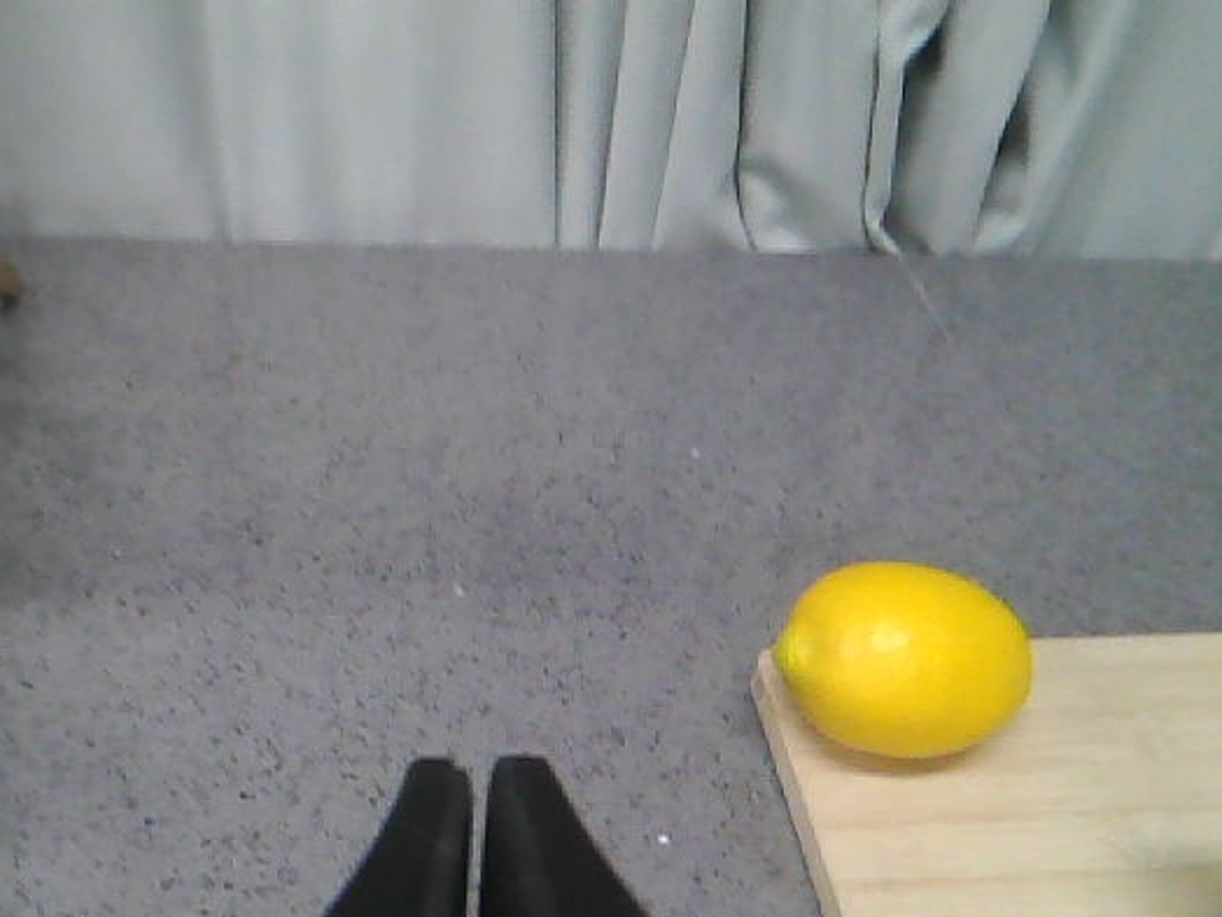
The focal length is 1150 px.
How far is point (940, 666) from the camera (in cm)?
36.2
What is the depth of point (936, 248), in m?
0.70
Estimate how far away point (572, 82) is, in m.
0.64
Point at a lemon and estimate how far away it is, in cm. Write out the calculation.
Pixel: (903, 659)
Endpoints: (775, 660), (1029, 660)
Apparent size = 1029 - 775 = 254 px
Physical size ≈ 7.9 cm
Distance from the camera = focal length · physical size / apparent size = 1150 · 7.9 / 254 = 35.8 cm
